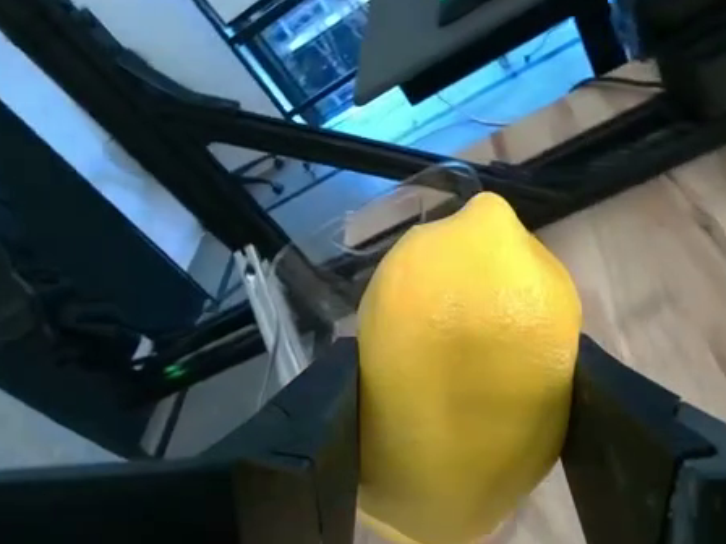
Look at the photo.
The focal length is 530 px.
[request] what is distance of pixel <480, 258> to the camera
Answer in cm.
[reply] 9.3 cm
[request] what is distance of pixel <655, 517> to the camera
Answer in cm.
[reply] 6.5 cm
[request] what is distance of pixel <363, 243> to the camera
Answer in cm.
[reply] 52.0 cm
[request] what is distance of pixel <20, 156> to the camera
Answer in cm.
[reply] 222.2 cm
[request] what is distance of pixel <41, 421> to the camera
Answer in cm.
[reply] 198.1 cm
